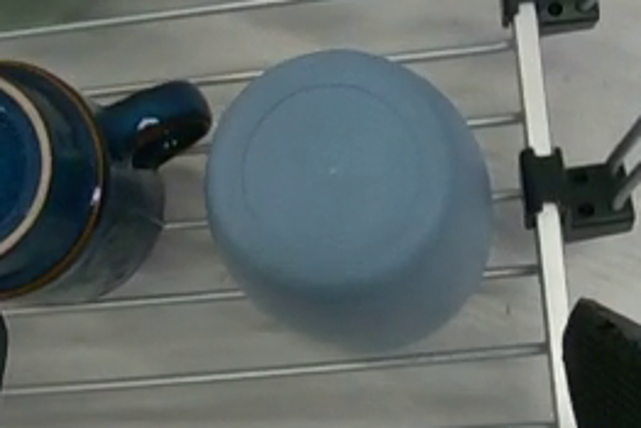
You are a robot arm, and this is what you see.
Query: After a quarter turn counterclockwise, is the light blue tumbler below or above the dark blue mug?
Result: above
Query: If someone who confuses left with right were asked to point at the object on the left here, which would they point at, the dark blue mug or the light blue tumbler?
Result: the light blue tumbler
